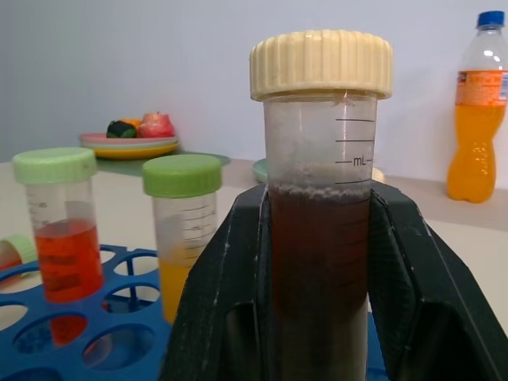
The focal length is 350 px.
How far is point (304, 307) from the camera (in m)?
0.081
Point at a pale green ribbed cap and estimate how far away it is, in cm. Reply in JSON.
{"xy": [176, 176], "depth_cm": 14.1}
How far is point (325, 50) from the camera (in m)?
0.069
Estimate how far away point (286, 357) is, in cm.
8.6
